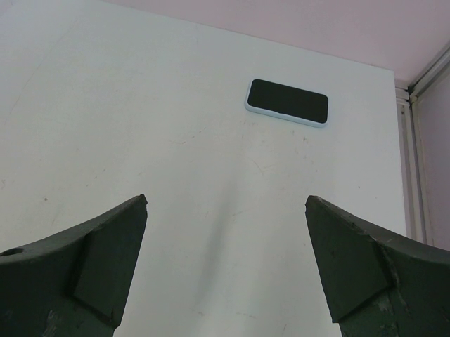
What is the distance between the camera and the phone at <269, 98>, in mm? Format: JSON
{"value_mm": 493}
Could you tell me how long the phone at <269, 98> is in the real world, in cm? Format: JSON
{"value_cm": 14.6}
